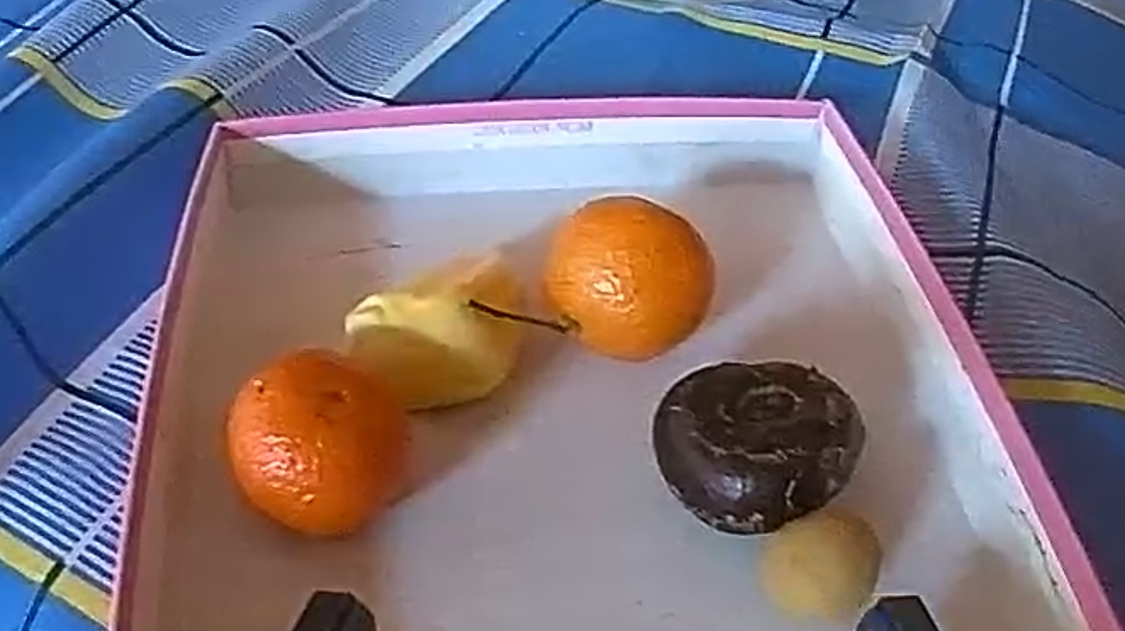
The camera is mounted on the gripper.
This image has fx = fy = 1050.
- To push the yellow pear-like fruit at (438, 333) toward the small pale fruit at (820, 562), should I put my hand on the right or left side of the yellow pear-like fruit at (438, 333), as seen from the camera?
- left
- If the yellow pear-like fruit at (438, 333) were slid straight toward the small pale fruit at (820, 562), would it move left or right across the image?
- right
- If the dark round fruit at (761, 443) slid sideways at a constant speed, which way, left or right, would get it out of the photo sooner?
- right
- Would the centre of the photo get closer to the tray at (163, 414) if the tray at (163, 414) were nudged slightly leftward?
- no
